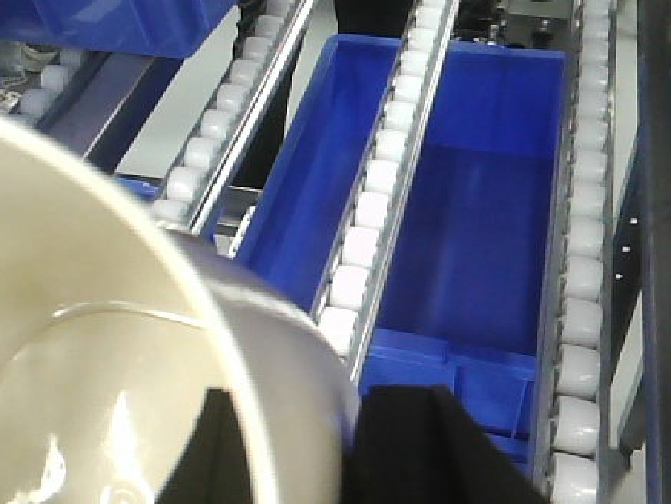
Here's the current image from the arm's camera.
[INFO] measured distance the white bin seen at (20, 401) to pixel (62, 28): 53.4 cm
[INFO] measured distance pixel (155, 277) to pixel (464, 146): 99.0 cm
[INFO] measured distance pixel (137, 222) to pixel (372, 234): 43.7 cm
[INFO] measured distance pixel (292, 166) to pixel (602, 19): 39.2 cm
